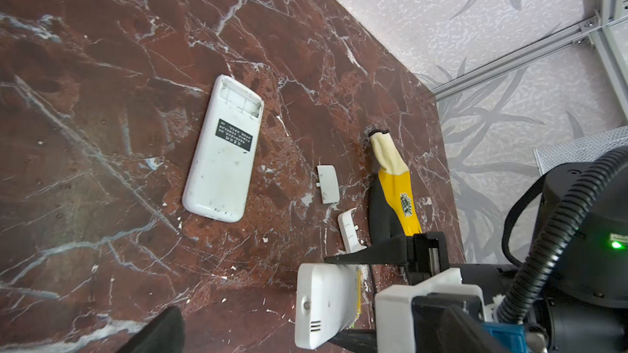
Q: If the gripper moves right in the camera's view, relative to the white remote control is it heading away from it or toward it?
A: away from it
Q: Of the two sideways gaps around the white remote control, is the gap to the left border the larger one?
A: no
